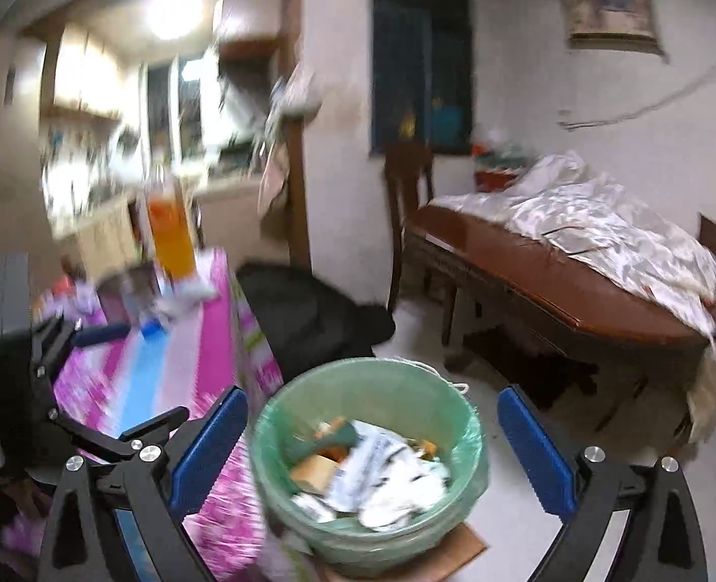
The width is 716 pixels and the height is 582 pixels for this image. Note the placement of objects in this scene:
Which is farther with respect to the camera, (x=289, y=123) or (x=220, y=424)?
(x=289, y=123)

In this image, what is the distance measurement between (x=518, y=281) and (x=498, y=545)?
818 millimetres

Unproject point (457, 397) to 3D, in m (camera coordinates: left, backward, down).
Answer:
(-0.121, -0.351, 0.130)

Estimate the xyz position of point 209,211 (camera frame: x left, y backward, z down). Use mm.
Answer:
(839, -1587, -450)

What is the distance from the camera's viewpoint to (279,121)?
1.36 metres

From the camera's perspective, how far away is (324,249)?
1688 millimetres

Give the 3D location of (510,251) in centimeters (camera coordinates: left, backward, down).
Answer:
(-37.1, -69.7, -9.9)

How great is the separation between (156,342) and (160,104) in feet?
11.94

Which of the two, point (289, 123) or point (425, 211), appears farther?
point (289, 123)

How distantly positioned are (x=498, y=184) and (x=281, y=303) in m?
1.43

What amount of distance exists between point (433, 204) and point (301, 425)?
0.97 meters

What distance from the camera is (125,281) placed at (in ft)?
1.74

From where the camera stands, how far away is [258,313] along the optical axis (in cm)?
143.7

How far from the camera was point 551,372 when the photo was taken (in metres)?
1.05

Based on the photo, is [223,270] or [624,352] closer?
[624,352]

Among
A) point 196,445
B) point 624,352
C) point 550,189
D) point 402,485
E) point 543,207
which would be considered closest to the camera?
point 196,445

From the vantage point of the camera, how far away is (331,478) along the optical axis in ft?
1.07

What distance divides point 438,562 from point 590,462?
1.569 ft

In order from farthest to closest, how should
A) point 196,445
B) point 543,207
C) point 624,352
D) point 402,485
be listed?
point 543,207, point 624,352, point 402,485, point 196,445

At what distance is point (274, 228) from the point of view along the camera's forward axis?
70.01 inches

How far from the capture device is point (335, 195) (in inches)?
62.22

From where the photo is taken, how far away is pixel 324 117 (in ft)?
4.51

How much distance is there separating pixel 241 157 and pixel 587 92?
233.4 cm
